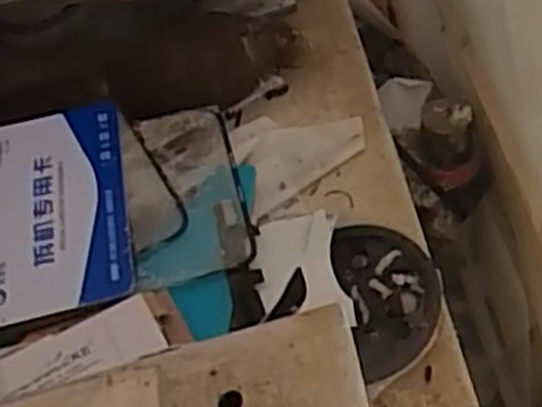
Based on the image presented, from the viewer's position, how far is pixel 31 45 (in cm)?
37.9

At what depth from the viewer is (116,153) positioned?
0.321 metres

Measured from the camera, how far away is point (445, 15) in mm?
442

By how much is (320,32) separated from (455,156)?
102 millimetres

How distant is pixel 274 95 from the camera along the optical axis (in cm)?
35.7

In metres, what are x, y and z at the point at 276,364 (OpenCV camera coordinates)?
(0.002, 0.038, 0.203)

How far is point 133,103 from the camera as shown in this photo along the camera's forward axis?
334 mm

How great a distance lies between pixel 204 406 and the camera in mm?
201

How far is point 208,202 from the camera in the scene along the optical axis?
0.308 m

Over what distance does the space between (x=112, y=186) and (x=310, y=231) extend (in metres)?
0.074

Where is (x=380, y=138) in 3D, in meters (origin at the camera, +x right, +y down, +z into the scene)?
(0.045, -0.027, 0.331)

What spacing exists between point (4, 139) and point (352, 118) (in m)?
0.135

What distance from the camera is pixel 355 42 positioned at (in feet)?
1.184

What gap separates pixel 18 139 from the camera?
0.329 metres

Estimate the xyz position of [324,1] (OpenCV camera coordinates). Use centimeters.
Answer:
(2.5, -9.6, 38.0)

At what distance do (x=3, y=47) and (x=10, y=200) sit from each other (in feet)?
0.316
